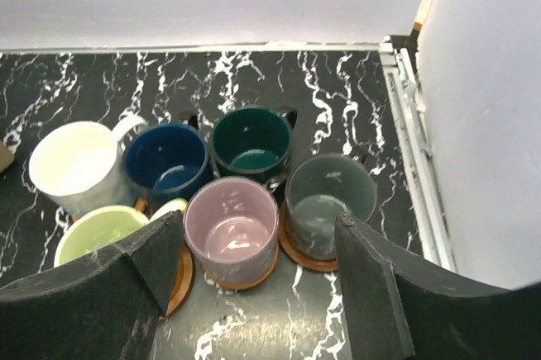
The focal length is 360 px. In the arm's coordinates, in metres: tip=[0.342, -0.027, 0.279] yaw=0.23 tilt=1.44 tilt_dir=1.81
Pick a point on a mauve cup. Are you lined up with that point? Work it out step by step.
Mauve cup: at (241, 282)
Where the gripper would land if lowered vertically: (269, 328)
Error right in the image ≈ -0.028 m
Error up in the image ≈ 0.039 m
Image right, in the arm's axes = (cos(yaw), sin(yaw)) = (cos(0.23), sin(0.23)) = (0.974, 0.228)
Image up, in the arm's axes = (-sin(yaw), cos(yaw)) = (-0.228, 0.974)
Move = error right * image right + error up * image up = -0.028 * (0.974, 0.228) + 0.039 * (-0.228, 0.974) = (-0.036, 0.032) m
Target = tip + move = (0.342, -0.027) + (-0.036, 0.032) = (0.306, 0.005) m
Length of the move = sqrt((-0.036)^2 + 0.032^2) = 0.048 m
Lined up (within 0.02 m)? 0.048 >= 0.02, so no
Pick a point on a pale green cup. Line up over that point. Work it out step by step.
Pale green cup: at (99, 229)
Where the gripper would land if lowered vertically: (269, 328)
Error right in the image ≈ -0.158 m
Error up in the image ≈ 0.074 m
Image right, in the arm's axes = (cos(yaw), sin(yaw)) = (cos(0.23), sin(0.23)) = (0.974, 0.228)
Image up, in the arm's axes = (-sin(yaw), cos(yaw)) = (-0.228, 0.974)
Move = error right * image right + error up * image up = -0.158 * (0.974, 0.228) + 0.074 * (-0.228, 0.974) = (-0.171, 0.036) m
Target = tip + move = (0.342, -0.027) + (-0.171, 0.036) = (0.171, 0.009) m
Length of the move = sqrt((-0.171)^2 + 0.036^2) = 0.175 m
Lined up to begin with (within 0.02 m)? 0.175 >= 0.02, so no
